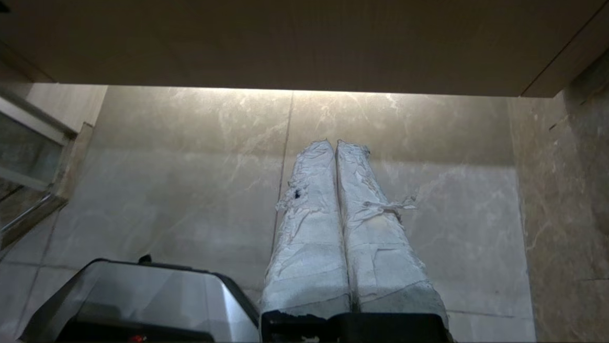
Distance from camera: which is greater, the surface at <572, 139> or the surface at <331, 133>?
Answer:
surface at <331, 133>
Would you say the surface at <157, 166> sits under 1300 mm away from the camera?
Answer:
Yes
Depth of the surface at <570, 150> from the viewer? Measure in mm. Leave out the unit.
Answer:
604
